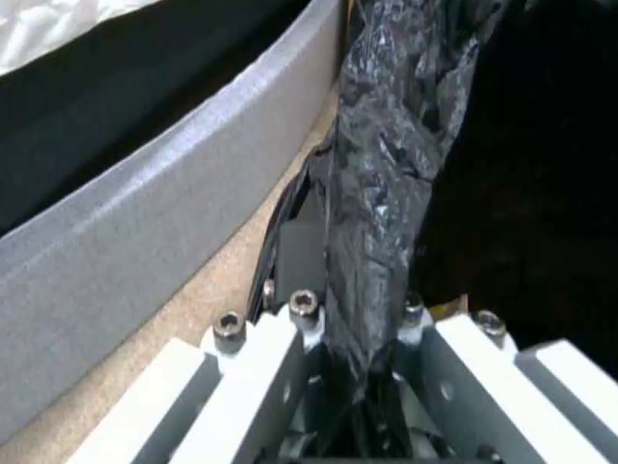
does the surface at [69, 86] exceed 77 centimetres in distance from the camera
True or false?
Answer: False
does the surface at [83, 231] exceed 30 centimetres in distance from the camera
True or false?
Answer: True
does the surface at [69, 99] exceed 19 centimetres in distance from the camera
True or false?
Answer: True
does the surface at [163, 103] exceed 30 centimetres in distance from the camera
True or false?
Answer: True
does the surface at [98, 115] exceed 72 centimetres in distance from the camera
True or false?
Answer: False
